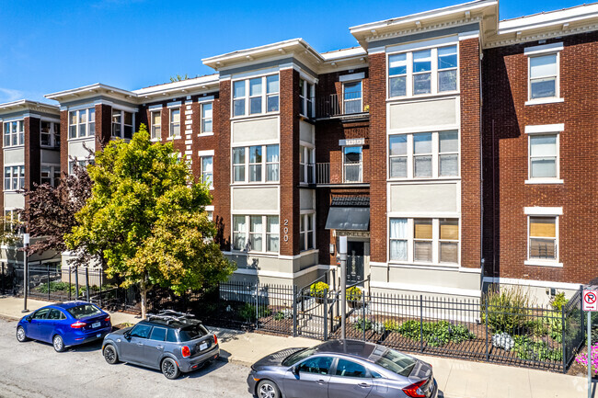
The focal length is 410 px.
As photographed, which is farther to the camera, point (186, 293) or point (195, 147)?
point (195, 147)

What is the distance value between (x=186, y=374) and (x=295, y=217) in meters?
8.68

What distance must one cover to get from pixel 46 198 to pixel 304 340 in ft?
41.7

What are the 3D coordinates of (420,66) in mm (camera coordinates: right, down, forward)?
(4751, -5163, 15820)

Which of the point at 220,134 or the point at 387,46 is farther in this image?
the point at 220,134

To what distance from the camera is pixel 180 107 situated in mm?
23703

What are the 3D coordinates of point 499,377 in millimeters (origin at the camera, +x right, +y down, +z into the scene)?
(5179, 4620, 10508)

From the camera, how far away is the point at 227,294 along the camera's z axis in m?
19.1

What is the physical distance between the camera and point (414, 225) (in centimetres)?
1598

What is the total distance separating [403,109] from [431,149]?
1.93m

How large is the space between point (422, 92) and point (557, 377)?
10415mm

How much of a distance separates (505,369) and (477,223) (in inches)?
213

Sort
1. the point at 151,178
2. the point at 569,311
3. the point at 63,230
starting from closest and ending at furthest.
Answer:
the point at 569,311
the point at 151,178
the point at 63,230

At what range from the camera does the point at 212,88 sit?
2241cm

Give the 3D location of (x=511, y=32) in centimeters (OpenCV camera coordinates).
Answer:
(842, -661, 1612)

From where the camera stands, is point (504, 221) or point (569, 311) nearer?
point (569, 311)

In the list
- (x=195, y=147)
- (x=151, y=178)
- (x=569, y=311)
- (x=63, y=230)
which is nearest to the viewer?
(x=569, y=311)

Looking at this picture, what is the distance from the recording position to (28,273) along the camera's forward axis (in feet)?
78.2

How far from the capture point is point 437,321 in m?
14.3

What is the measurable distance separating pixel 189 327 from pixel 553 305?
12925 mm

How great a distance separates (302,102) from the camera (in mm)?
19469

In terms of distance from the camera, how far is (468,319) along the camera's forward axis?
1405cm

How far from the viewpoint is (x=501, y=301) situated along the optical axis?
1348 cm
